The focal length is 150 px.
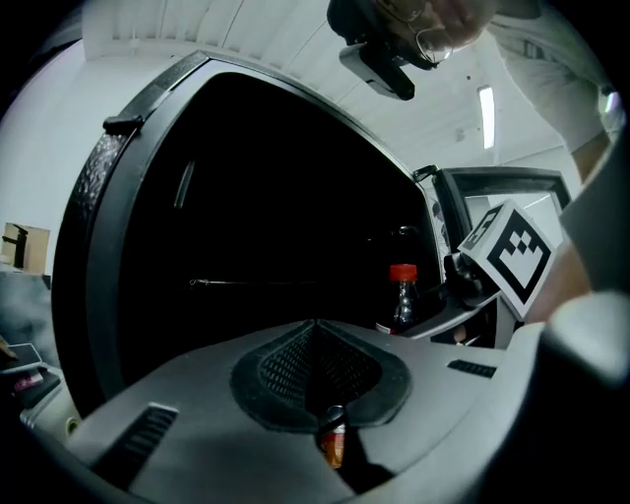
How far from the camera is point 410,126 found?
1.566 m

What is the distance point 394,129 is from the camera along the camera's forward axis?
1.678 m

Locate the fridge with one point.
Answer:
[267, 198]

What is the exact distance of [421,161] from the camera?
2.223 m

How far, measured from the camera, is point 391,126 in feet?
5.377

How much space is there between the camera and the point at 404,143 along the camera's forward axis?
1.897 metres

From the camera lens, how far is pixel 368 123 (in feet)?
5.392

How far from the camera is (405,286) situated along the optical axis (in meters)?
0.139
